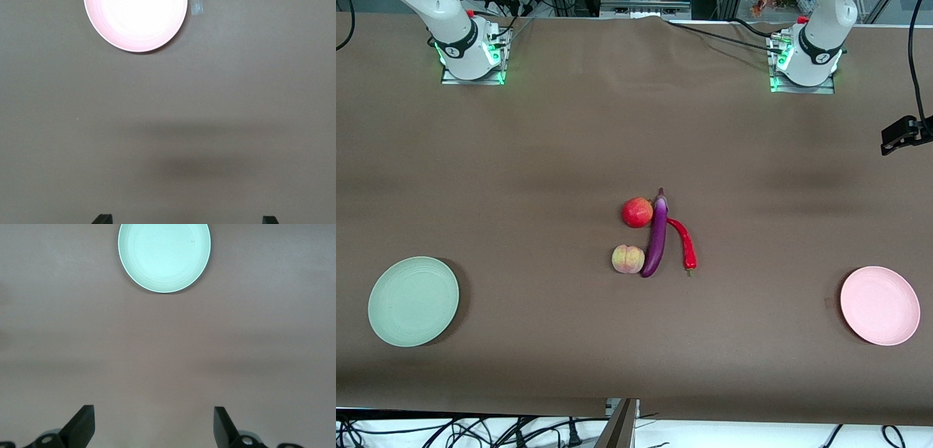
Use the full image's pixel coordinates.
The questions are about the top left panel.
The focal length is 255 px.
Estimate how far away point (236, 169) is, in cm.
57.7
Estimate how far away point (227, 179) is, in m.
0.583
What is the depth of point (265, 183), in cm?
58.3
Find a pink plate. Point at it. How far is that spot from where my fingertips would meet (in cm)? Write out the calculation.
Where the fingertips would meet: at (188, 220), depth ~ 16.4 cm
Pink plate: at (135, 5), depth ~ 49.6 cm
Ahead = object depth - fingertip depth = 49.6 - 16.4 = 33.2 cm
Right of the fingertips ~ -12.4 cm
Down from the fingertips ~ -29.7 cm
Distance = sqrt(ahead**2 + right**2 + down**2) = sqrt(33.2**2 + (-12.4)**2 + (-29.7)**2) = 46.2 cm
